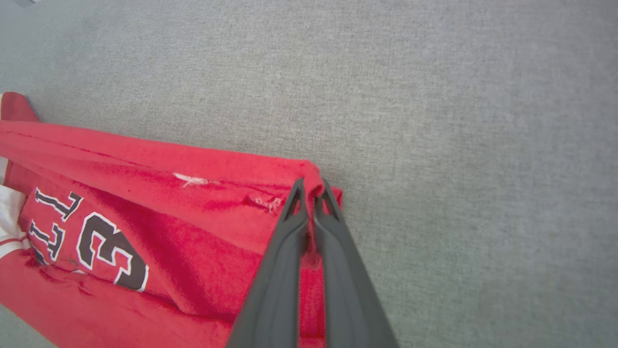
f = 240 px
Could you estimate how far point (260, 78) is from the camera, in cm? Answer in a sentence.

The camera sees point (260, 78) at a depth of 18.6 cm.

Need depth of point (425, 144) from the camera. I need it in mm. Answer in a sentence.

Seen from the camera, point (425, 144) lies at a depth of 144 mm.

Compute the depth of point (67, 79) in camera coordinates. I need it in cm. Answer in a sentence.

The distance from the camera to point (67, 79) is 25.5 cm.

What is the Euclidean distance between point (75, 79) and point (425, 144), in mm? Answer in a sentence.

The vector from point (75, 79) to point (425, 144) has a length of 356 mm.

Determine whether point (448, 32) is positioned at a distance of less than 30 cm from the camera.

Yes

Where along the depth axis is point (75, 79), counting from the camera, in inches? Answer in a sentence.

From the lens, point (75, 79) is about 9.8 in away.

